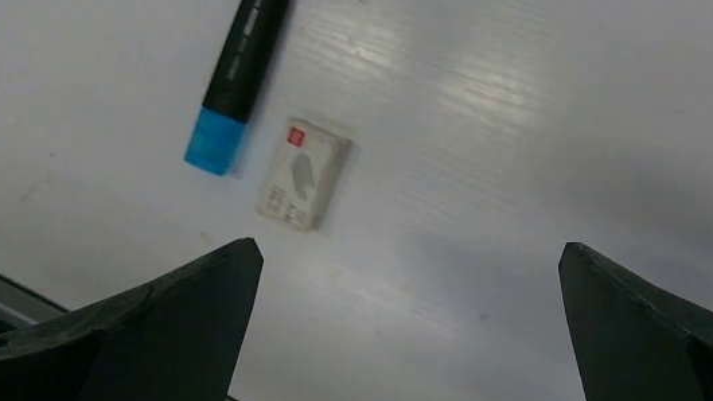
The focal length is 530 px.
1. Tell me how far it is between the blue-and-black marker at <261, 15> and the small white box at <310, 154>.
About 3.0 in.
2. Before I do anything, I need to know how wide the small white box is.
About 1.3 in.
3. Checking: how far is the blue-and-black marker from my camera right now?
About 10.8 in.
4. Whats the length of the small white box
About 2.1 in.
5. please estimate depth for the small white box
About 10.6 in.
